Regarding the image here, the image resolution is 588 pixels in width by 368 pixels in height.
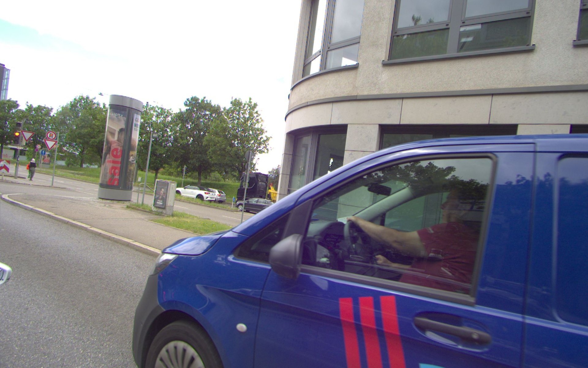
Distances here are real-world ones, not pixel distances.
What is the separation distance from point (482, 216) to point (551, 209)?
44 centimetres

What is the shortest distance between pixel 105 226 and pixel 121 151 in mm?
8227

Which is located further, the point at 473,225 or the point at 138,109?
the point at 138,109

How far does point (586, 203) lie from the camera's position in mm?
1066

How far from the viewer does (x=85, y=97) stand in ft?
183

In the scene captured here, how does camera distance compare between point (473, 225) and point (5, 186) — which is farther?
point (5, 186)

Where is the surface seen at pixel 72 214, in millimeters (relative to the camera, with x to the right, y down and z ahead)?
(-6262, 594, 8489)

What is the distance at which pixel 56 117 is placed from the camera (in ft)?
160

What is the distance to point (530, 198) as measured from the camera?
3.58ft

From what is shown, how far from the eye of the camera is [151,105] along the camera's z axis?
130 feet

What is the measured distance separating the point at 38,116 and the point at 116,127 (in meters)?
46.2

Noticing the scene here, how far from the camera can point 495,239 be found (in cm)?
135

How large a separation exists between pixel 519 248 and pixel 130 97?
53.9 ft

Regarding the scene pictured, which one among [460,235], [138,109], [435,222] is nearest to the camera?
[435,222]

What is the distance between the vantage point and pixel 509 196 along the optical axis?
56.2 inches

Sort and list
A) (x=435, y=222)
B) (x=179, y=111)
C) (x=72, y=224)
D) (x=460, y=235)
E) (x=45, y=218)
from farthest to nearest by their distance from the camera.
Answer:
(x=179, y=111) → (x=45, y=218) → (x=72, y=224) → (x=460, y=235) → (x=435, y=222)

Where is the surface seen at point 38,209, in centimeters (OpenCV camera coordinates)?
(-725, 47, 854)

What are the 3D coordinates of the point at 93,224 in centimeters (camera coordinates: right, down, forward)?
(-493, 76, 737)

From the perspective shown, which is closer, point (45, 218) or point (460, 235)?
point (460, 235)

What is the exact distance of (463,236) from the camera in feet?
4.58

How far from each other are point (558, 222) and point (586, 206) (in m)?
0.10

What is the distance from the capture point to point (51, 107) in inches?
1938

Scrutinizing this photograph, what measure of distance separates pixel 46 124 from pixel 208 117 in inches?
1089
